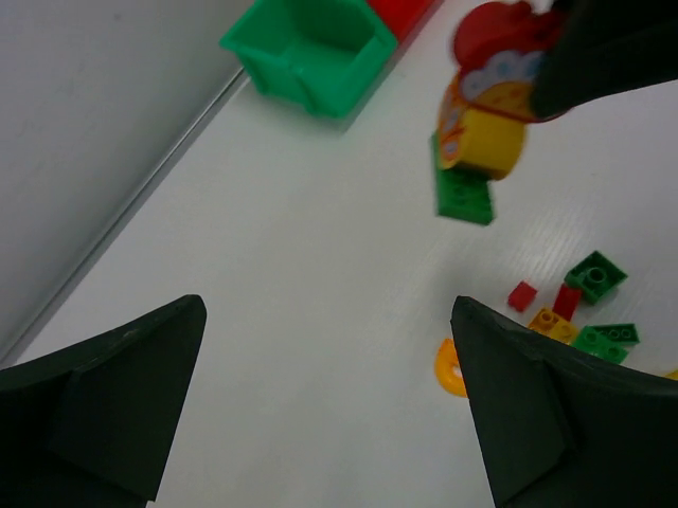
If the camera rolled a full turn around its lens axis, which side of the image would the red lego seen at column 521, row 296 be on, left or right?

right

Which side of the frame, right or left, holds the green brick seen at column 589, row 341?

right

